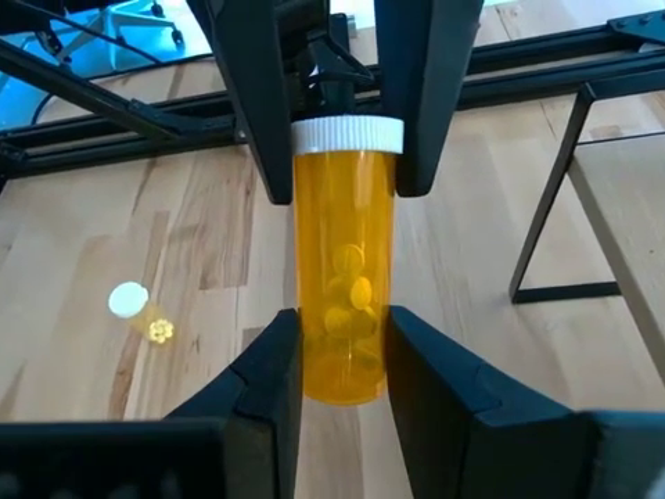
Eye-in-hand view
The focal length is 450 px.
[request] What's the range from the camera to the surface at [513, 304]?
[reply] 33.6 cm, roughly.
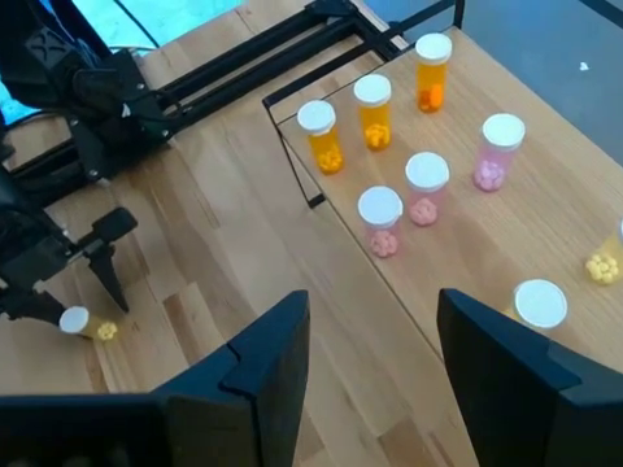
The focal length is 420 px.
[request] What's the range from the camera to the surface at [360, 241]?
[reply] 31.9 cm, roughly.
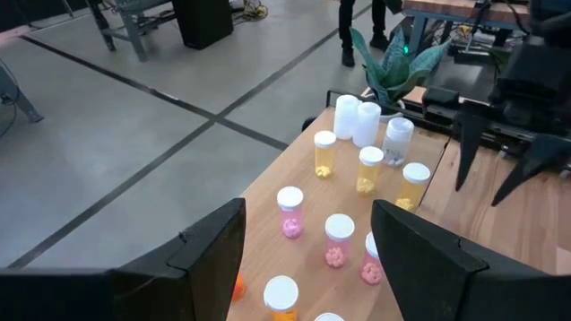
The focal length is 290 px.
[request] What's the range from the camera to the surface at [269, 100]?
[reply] 242.3 cm, roughly.
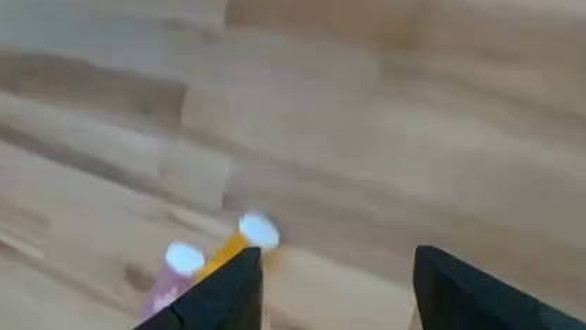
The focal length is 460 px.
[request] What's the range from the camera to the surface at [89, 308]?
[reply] 37.5 cm, roughly.
